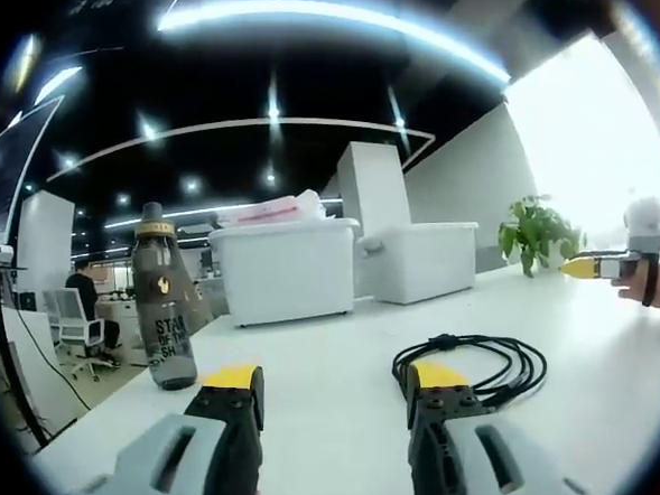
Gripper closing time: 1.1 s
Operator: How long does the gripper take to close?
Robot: 1.1 s
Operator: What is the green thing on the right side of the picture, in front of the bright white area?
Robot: a leafy plant
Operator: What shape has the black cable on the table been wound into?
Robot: It has been wound into a rounded loop.
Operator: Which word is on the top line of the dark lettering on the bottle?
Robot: STAR
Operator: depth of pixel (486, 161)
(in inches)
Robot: 95.0
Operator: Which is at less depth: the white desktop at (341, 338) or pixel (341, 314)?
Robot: white desktop at (341, 338)
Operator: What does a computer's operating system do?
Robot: It manages the computer's hardware and lets other programs run.
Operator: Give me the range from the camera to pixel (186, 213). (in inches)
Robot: 176.0
